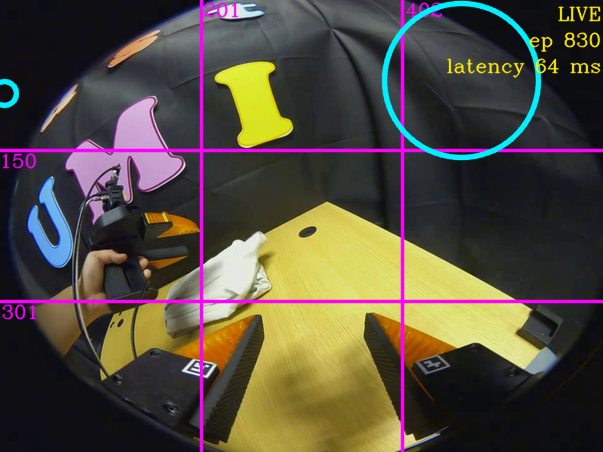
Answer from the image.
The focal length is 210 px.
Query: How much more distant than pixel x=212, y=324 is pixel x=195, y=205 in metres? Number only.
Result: 0.164
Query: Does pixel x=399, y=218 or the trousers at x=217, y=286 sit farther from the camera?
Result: pixel x=399, y=218
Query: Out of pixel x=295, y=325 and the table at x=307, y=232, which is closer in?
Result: pixel x=295, y=325
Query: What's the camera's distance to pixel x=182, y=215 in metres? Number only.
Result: 0.512
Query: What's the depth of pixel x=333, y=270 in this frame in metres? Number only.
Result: 0.379
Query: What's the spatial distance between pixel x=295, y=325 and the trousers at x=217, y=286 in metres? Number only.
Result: 0.209
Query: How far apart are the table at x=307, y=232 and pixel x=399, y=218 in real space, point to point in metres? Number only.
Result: 0.350
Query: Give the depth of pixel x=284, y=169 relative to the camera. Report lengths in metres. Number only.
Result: 0.606
